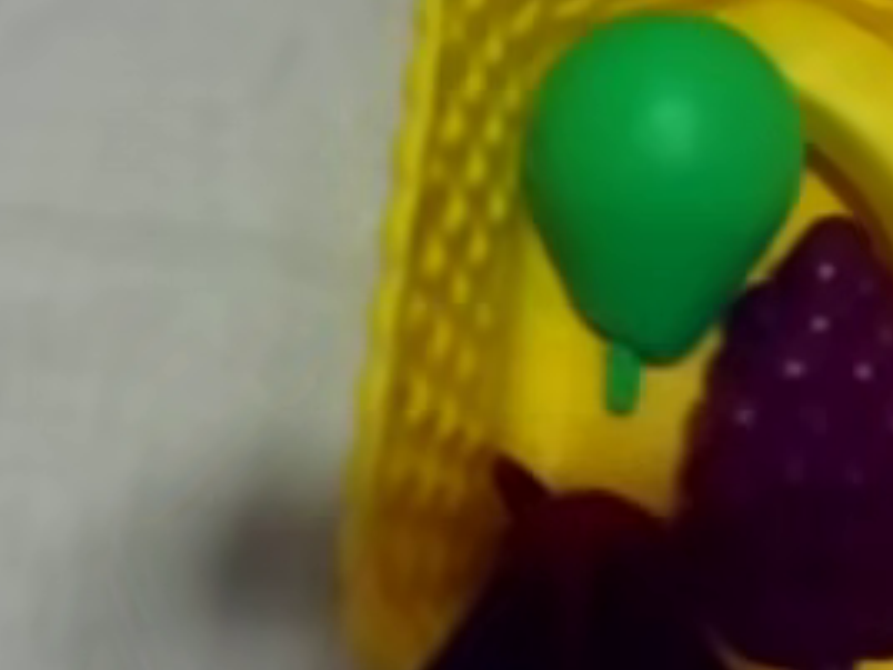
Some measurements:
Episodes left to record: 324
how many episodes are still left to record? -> 324 episodes
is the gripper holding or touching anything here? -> Nothing visible, no gripper in view
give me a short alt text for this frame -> Toy fruit sitting in a yellow woven-look basket on a pale surface.
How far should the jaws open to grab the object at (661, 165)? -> 2.4 in
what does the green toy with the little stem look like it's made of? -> Smooth plastic
